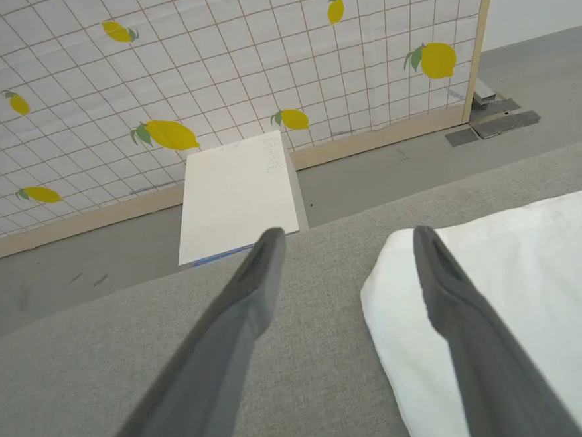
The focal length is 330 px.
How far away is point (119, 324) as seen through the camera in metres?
0.30

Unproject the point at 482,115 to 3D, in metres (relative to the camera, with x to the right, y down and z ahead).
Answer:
(0.509, -0.277, 0.808)

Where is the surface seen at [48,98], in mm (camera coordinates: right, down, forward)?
(-438, -218, 635)

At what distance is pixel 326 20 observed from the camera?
22.91 inches

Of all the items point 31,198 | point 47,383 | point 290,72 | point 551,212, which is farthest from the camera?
point 31,198

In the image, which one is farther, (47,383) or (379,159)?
(379,159)

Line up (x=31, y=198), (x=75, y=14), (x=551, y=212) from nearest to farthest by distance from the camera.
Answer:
(x=551, y=212) → (x=75, y=14) → (x=31, y=198)

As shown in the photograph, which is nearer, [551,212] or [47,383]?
[551,212]

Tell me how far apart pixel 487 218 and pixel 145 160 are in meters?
0.73

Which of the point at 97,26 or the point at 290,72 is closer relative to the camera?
the point at 97,26

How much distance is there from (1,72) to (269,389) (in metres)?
0.70

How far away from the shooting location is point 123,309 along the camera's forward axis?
316 millimetres

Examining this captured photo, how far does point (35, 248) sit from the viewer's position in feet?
3.17

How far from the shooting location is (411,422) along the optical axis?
18.6 cm

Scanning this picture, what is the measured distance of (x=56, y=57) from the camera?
0.58 m

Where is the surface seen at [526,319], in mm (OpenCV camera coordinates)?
(156, 68, 197)

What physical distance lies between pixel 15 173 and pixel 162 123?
1.115ft

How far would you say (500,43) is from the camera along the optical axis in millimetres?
813

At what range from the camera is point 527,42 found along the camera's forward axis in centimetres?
81.6

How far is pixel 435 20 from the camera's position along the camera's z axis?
59.7cm

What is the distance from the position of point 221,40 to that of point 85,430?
0.58 meters

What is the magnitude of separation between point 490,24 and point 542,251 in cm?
82.5

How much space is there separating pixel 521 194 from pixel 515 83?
817mm
